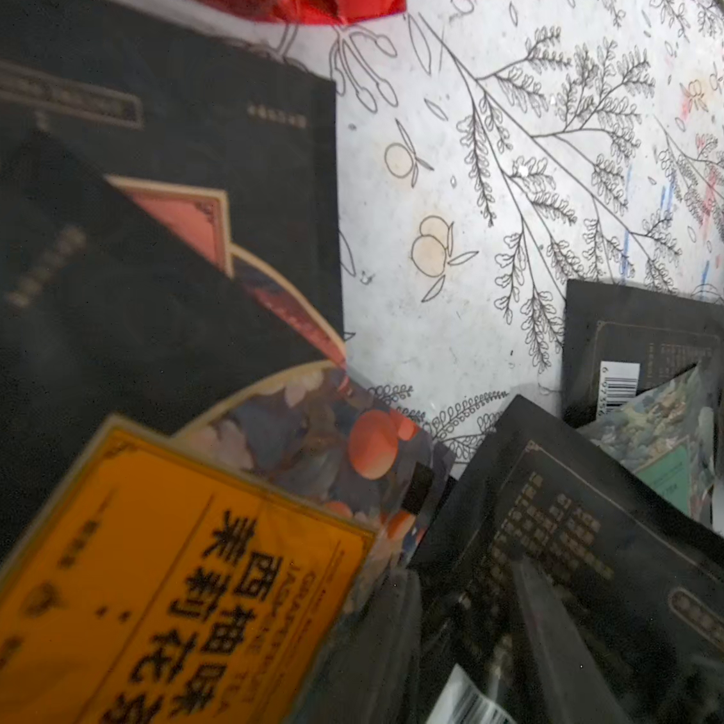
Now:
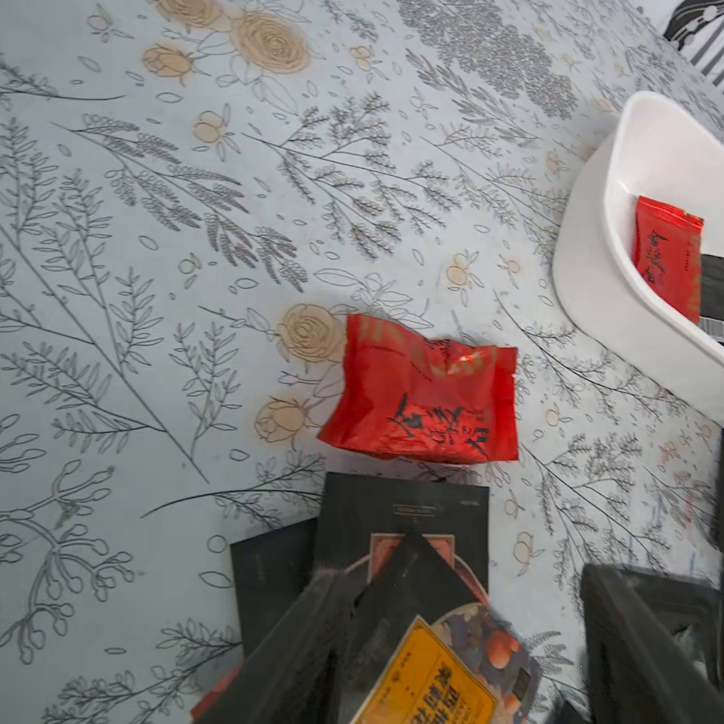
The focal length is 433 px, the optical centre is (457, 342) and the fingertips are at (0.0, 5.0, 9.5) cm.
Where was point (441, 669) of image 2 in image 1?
[224, 528]
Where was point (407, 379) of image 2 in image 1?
out of view
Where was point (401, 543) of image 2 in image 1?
out of view
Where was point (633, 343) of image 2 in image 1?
out of view
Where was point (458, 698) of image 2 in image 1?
[280, 568]
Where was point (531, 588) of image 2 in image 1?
[451, 323]
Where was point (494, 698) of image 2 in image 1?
[367, 532]
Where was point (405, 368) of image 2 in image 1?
out of view
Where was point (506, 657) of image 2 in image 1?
[390, 454]
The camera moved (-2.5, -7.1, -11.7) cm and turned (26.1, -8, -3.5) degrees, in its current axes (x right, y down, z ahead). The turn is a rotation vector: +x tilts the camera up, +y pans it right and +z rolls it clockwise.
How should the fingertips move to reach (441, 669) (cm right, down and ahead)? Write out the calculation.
In image 1: (224, 528)
Lens distortion: small
Corrected for the turn = (224, 528) rotated by (-26.1, 8, 3.5) degrees = (208, 792)
Shift in x = 208 - 441 = -233 px
Pixels from centre = 208 - 457 = -249 px
Depth = (focal length * move right - pixels from centre * move ahead) / shift = (433 * (-2.5) - (-249) * (-11.7)) / (-233) = (-1082.5 - 2913.3) / (-233) = -3995.8 / (-233) = 17.1 cm
Right of the camera: about -0.6 cm
Down from the camera: about 12.1 cm
From the fingertips = (right, down, depth) - fingertips = (-0.6, 12.1, 17.1) - (0.0, 5.0, 9.5) = (-0.6, 7.1, 7.6) cm
Between the fingers? no
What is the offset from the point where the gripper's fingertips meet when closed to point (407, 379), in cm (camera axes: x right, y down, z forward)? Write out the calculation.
In image 1: out of view, so can't triangulate
Depth: about 18.8 cm
Right of the camera = (x - centre x) * depth / focal length = (407 - 457) * 18.8 / 433 = -2.2 cm
Down from the camera = (y - centre y) * depth / focal length = (379 - 342) * 18.8 / 433 = 1.6 cm
From the fingertips = (right, down, depth) - fingertips = (-2.2, 1.6, 18.8) - (0.0, 5.0, 9.5) = (-2.2, -3.4, 9.3) cm
Between the fingers? no
